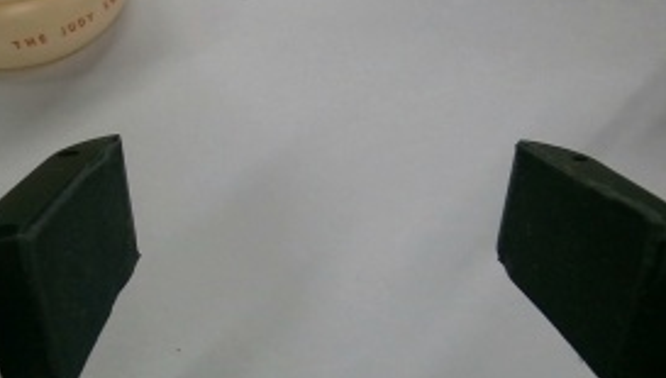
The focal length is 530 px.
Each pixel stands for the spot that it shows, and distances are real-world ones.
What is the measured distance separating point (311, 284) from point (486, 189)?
0.088 m

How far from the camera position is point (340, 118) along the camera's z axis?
227 mm

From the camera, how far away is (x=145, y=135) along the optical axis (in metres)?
0.201

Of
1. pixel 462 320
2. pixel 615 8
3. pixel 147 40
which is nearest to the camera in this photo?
pixel 462 320

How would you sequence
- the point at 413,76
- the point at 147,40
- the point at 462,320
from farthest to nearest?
the point at 413,76
the point at 147,40
the point at 462,320

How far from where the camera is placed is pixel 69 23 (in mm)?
192

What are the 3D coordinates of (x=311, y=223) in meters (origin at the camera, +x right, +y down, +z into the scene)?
(-0.009, 0.013, 0.200)

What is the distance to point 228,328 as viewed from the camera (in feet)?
0.570

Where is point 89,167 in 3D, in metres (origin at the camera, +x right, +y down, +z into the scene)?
(-0.042, -0.004, 0.089)

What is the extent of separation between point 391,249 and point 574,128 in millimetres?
115

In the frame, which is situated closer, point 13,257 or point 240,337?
point 13,257

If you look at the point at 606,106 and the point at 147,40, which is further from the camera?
the point at 606,106

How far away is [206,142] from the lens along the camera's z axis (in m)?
0.206

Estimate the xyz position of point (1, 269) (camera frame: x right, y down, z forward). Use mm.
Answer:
(-46, 11, 69)

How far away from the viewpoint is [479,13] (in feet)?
0.912

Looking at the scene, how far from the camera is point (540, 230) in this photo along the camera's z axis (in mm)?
100

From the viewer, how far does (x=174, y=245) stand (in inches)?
7.20

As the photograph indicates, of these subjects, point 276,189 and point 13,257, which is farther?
point 276,189

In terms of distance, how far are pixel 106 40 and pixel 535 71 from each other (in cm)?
19.8

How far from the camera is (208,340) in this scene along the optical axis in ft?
0.558

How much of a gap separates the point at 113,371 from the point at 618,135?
0.240 m

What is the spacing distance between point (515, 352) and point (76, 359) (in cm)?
16.0

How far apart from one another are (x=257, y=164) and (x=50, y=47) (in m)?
0.089
